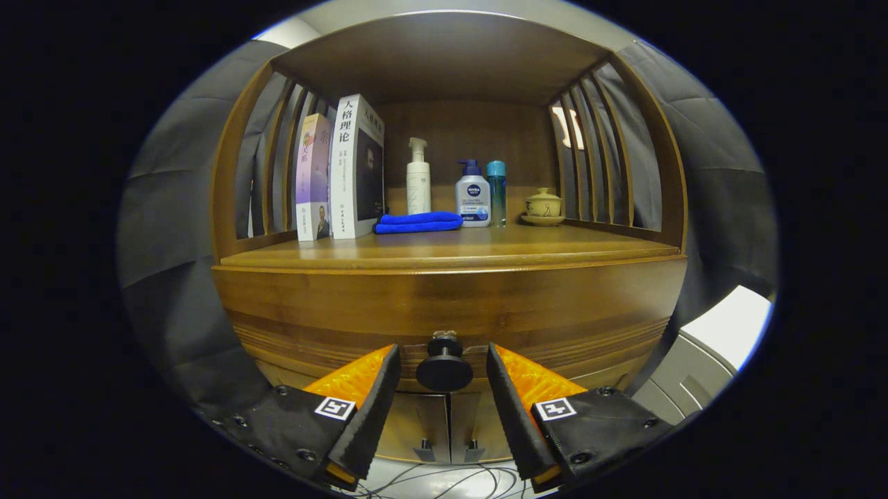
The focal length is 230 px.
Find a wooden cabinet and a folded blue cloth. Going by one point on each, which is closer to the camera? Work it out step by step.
Wooden cabinet: at (444, 305), depth ≈ 15.1 cm
Folded blue cloth: at (418, 222), depth ≈ 33.5 cm
Compare the depths: 15.1 < 33.5
Closer to the camera: wooden cabinet
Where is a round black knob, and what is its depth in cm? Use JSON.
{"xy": [444, 366], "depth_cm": 11.4}
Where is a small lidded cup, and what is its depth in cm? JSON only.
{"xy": [543, 205], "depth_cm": 37.9}
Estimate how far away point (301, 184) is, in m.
0.27
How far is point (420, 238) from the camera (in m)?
0.26
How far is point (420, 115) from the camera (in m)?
0.43
